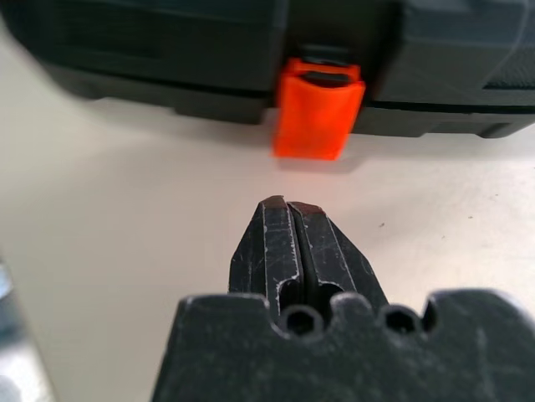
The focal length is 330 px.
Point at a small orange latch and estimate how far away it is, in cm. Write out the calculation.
Pixel: (320, 95)
Edges: (279, 106), (356, 115)
Apparent size = √((356 − 279)² + (115 − 106)²) = 78 px
Real size ≈ 2.9 cm
Depth = focal length × real size ÷ apparent size = 330 × 2.9 ÷ 78 = 12.3 cm
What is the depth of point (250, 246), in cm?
7.4
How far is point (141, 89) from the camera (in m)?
0.139
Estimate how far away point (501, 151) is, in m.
0.164
